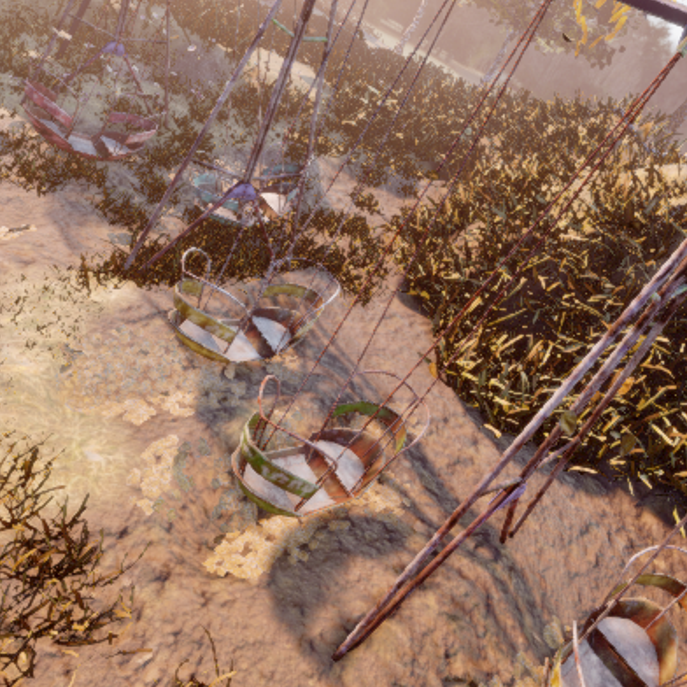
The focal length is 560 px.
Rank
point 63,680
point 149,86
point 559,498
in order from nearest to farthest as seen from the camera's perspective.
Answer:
point 63,680, point 559,498, point 149,86

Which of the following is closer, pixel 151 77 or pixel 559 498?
pixel 559 498

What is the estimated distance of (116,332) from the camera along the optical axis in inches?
310

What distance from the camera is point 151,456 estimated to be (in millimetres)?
6721

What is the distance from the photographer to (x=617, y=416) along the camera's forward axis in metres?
9.18

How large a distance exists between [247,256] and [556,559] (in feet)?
22.6

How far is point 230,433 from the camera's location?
743cm

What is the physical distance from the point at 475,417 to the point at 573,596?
9.53 feet

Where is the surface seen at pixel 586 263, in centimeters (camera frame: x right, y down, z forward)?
(487, -161, 1061)

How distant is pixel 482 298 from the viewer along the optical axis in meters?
11.5

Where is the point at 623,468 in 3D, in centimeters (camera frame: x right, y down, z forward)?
(486, 212, 954)

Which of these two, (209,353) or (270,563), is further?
(209,353)

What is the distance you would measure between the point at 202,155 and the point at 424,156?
9.32 metres

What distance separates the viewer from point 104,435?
22.7 ft

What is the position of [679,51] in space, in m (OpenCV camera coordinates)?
(2.69, -2.34, 3.98)

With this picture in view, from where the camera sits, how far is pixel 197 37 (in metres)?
18.3

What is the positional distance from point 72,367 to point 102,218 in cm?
402

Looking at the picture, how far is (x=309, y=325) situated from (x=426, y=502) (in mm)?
3007

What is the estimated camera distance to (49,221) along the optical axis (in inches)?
376

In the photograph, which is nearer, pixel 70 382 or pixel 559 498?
pixel 70 382

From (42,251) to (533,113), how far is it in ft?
62.5

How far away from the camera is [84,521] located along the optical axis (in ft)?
19.2

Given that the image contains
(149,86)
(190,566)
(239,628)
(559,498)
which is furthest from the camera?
(149,86)
